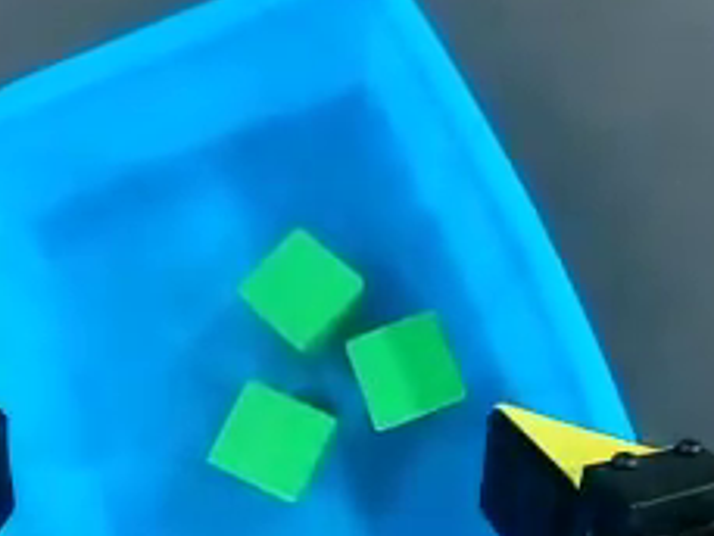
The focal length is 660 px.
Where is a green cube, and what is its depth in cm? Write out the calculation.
Position in the image: (406, 366)
Edges: (362, 387), (449, 354)
Apparent size = sqrt((449 - 362)**2 + (387 - 354)**2) = 93 px
Real size ~ 2.8 cm
Depth = focal length * real size / apparent size = 660 * 2.8 / 93 = 19.9 cm
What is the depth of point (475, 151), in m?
0.178
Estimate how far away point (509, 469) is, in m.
0.097
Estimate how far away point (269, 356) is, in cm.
22.8
